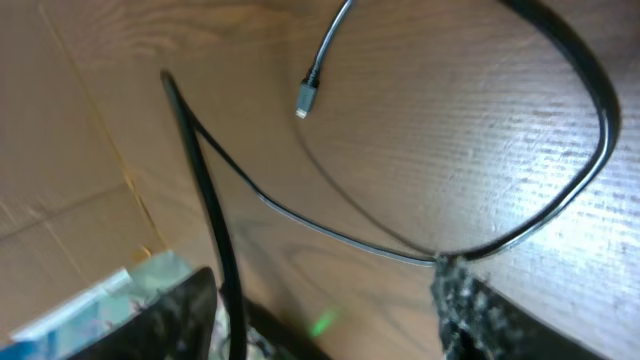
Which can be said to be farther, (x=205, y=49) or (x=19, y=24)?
(x=19, y=24)

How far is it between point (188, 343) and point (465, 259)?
0.492ft

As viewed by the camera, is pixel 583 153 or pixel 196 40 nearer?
pixel 583 153

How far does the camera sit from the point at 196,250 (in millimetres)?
633

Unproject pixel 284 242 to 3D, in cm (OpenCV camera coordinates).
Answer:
(-3.3, 6.5, 32.9)

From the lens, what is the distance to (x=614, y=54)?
10.0 centimetres

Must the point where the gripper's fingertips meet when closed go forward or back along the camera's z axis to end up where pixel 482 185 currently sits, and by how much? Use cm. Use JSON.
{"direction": "forward", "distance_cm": 5.6}

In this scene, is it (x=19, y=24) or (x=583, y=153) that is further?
(x=19, y=24)

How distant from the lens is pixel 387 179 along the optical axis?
0.628 feet

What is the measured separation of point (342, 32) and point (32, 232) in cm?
80.0

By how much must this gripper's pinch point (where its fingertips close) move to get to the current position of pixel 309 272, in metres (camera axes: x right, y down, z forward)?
(-0.007, 0.058, 0.227)

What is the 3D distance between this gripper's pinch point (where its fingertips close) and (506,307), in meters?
0.049

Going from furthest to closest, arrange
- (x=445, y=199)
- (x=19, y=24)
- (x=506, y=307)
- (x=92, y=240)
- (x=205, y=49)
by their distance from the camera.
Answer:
(x=92, y=240)
(x=19, y=24)
(x=205, y=49)
(x=445, y=199)
(x=506, y=307)

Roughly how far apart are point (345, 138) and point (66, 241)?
0.777 meters

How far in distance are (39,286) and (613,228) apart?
36.45 inches

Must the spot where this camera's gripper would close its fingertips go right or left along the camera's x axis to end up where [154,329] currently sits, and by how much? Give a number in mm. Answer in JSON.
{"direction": "left", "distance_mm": 31}

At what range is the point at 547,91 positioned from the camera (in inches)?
4.58

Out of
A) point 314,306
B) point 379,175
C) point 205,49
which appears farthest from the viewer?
point 314,306

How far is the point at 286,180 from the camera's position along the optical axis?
27.2 cm

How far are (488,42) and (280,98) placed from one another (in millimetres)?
138

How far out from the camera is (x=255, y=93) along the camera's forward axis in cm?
24.4

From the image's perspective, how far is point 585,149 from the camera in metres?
0.116

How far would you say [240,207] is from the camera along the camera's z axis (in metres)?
0.368

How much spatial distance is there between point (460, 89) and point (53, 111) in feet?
2.598

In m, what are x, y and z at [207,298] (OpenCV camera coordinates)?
(-0.030, 0.033, 0.088)

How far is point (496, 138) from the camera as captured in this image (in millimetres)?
137

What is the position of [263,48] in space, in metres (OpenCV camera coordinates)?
(-0.035, -0.086, 0.215)
